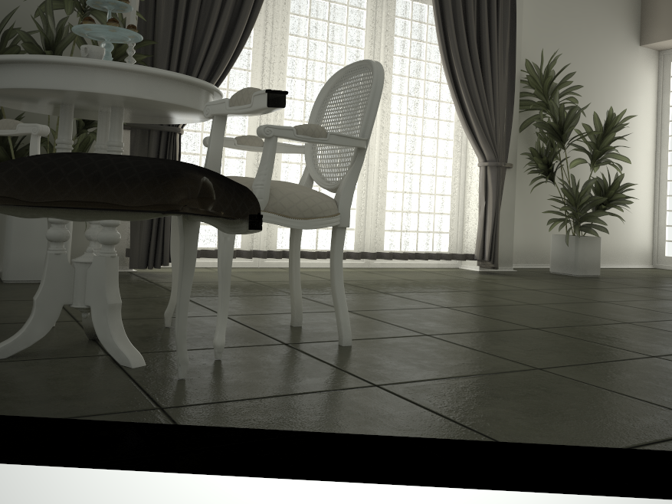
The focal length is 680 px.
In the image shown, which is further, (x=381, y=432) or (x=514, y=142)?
(x=514, y=142)

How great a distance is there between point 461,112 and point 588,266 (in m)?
1.83

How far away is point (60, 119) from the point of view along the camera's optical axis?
2016mm

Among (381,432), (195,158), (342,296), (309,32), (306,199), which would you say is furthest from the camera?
(309,32)

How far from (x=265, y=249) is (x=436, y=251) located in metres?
1.53

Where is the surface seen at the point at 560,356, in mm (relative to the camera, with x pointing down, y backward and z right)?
(365, -2403, 788)

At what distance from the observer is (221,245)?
209 cm

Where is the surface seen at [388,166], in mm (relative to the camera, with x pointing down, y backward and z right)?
(-690, -5428, 428)

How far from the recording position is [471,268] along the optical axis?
6.09 metres

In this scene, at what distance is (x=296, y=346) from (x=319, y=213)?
0.47 m

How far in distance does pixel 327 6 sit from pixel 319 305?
2666 mm

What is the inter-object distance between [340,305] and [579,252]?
13.6ft

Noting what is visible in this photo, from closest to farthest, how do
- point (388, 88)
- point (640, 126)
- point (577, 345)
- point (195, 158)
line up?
point (577, 345), point (195, 158), point (388, 88), point (640, 126)

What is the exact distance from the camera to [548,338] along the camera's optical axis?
2.76 meters

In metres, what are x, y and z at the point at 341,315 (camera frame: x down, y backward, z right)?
(0.22, -2.40, 0.02)

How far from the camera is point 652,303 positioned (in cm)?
415

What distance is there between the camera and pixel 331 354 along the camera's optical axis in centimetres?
226

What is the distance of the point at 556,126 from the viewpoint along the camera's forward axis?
5775 mm

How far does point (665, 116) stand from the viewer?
748 cm

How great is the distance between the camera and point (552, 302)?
3976 millimetres

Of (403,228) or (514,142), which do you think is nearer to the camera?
(403,228)

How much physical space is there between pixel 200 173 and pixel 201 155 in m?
3.03

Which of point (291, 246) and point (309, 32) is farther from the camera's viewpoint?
point (309, 32)
